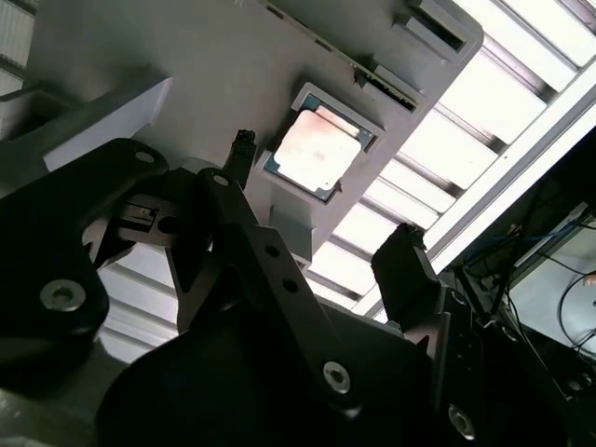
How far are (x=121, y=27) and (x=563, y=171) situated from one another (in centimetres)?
119.0

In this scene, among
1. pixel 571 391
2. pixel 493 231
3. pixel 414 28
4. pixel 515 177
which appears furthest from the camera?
pixel 571 391

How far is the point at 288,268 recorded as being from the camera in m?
0.083

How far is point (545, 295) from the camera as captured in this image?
1.251 meters

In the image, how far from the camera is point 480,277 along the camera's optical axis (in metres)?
1.289

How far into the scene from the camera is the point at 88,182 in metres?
0.084

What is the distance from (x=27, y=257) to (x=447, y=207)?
0.851ft

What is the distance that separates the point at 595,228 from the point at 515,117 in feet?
3.463

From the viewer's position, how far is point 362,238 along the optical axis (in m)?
0.285

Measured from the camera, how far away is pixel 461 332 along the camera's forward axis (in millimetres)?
96

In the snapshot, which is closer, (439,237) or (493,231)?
(439,237)

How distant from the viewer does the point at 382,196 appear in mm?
266

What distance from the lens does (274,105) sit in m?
0.224

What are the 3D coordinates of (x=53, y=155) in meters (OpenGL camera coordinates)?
(-0.080, 0.022, -0.120)

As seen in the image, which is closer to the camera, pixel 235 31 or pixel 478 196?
pixel 235 31

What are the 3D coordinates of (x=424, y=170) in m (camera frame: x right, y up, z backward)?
(0.088, 0.035, -0.254)

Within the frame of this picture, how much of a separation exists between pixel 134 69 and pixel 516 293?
1373 mm

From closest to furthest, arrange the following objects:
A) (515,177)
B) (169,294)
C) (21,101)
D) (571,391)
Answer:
(21,101) < (515,177) < (169,294) < (571,391)

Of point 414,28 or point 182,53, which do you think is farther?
point 182,53

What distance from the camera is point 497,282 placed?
4.253 feet

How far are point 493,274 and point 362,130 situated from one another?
125.6cm

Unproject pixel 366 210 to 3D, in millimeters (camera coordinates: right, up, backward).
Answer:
(51, 8, -271)

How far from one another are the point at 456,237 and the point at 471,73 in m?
0.120
